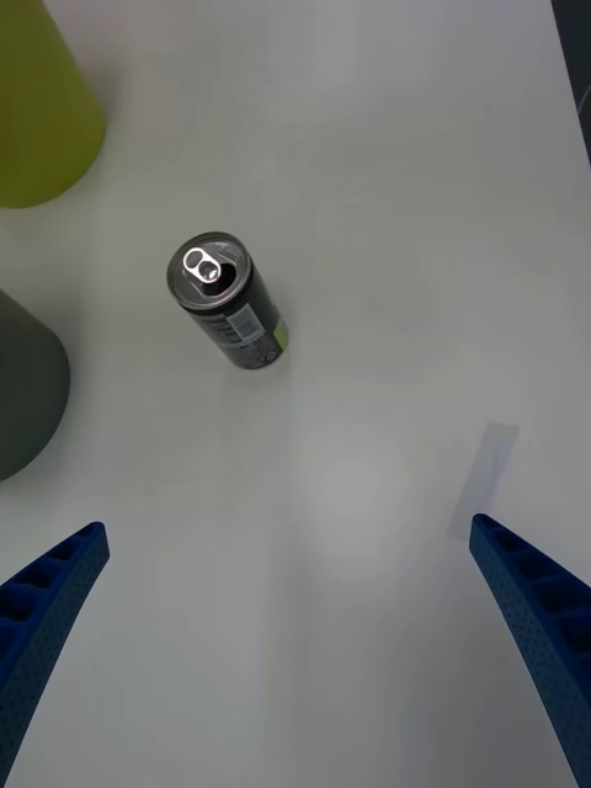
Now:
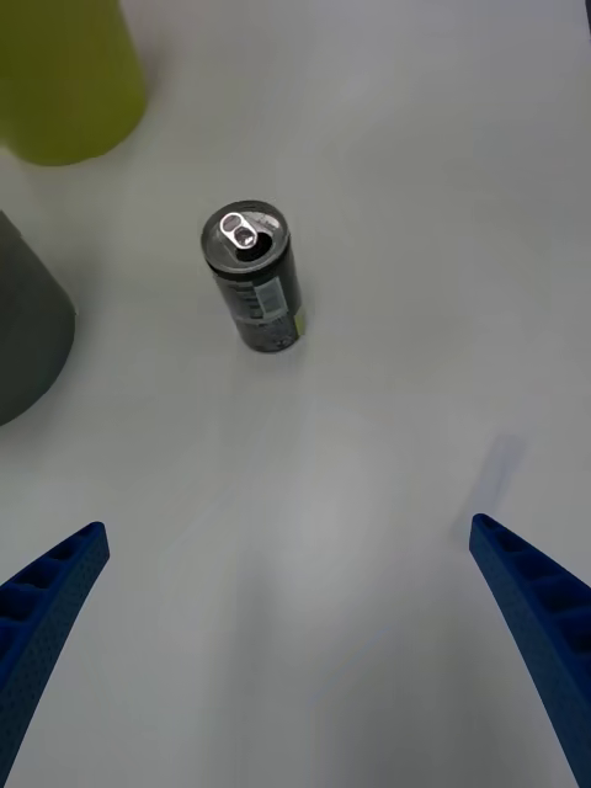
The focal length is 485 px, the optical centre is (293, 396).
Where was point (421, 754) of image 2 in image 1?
[448, 736]
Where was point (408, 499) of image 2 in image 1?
[408, 495]
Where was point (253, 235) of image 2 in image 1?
[216, 268]
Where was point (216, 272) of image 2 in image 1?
[187, 310]
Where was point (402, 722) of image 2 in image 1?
[426, 708]
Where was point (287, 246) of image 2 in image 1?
[251, 272]
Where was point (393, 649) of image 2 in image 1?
[410, 641]
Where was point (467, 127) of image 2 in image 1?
[424, 104]
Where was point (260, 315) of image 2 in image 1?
[238, 340]
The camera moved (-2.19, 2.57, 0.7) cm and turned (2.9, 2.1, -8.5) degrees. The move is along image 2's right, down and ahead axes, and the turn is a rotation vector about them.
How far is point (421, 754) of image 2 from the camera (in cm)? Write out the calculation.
In image 1: (448, 736)
Lens distortion: small
Without the rotation = (448, 736) rotated by (-2.9, -2.1, 8.5) degrees = (379, 789)
Disparity in x = 379 - 421 = -42 px
Pixels from centre = 379 - 293 = 86 px
Depth = (focal length × move right - pixels from centre × move ahead) / disparity = (485 × (-2.19) - 86 × 0.7) / (-42) = (-1062.15 - 60.2) / (-42) = -1122.35 / (-42) = 26.7 cm
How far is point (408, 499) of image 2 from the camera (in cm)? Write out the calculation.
In image 1: (408, 495)
Lens distortion: small
Without the rotation = (408, 495) rotated by (-2.9, -2.1, 8.5) degrees = (373, 535)
Disparity in y = 535 - 499 = 36 px
Pixels from centre = 535 - 396 = 139 px
Depth = (focal length × move down - pixels from centre × move ahead) / disparity = (485 × 2.57 - 139 × 0.7) / 36 = (1246.45 - 97.3) / 36 = 1149.15 / 36 = 31.9 cm
